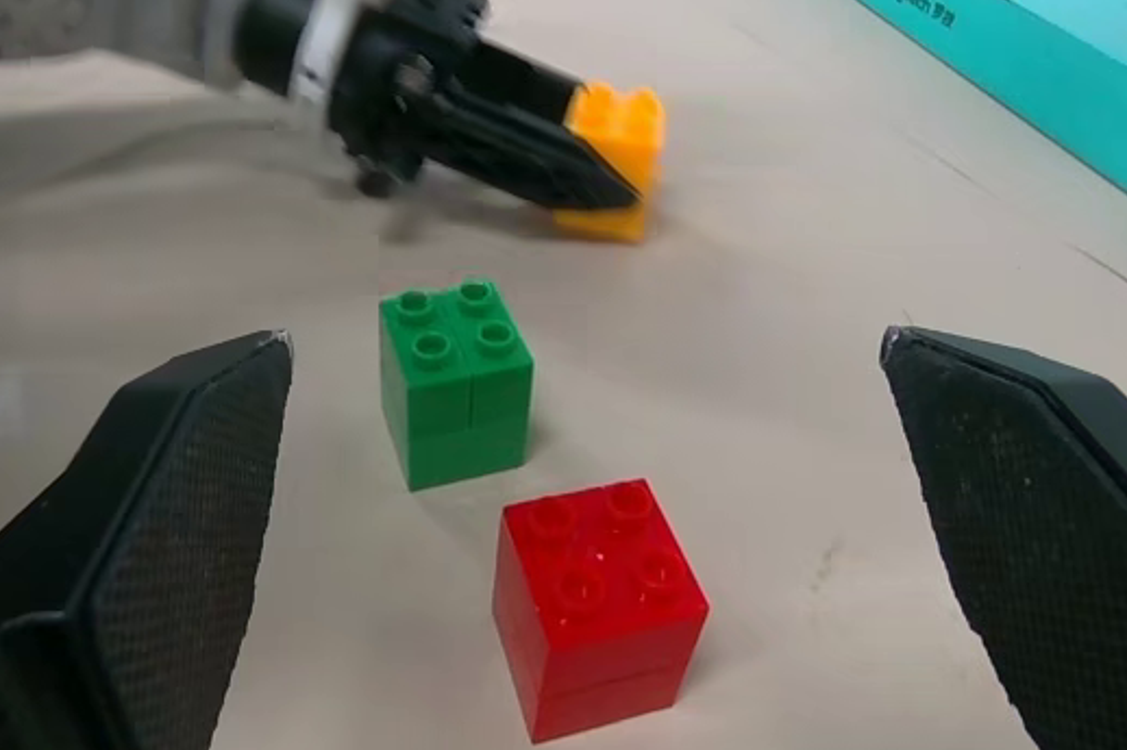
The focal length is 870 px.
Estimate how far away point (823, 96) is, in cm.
39.8
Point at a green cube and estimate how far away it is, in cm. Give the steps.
Pixel: (457, 361)
Edge pixels: (441, 292), (474, 474)
Size in the image = √((474 − 441)² + (474 − 292)²) = 185 px
Physical size ≈ 4.4 cm
Depth = focal length × physical size ÷ size in the image = 870 × 4.4 ÷ 185 = 20.7 cm
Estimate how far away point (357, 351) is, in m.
0.24
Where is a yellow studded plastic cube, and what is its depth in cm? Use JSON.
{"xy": [621, 122], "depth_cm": 28.0}
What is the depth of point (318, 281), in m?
0.26
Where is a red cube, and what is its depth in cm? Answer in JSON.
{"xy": [601, 607], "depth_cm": 14.6}
